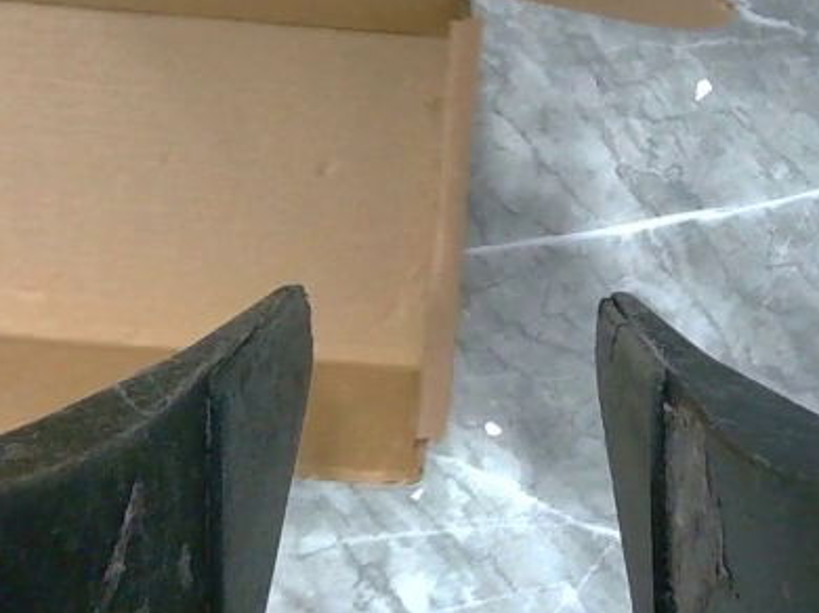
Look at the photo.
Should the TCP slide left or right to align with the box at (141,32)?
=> left
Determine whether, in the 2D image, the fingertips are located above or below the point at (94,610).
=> above
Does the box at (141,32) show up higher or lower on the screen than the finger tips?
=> higher
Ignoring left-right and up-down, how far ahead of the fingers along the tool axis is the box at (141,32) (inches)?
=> roughly 4 inches
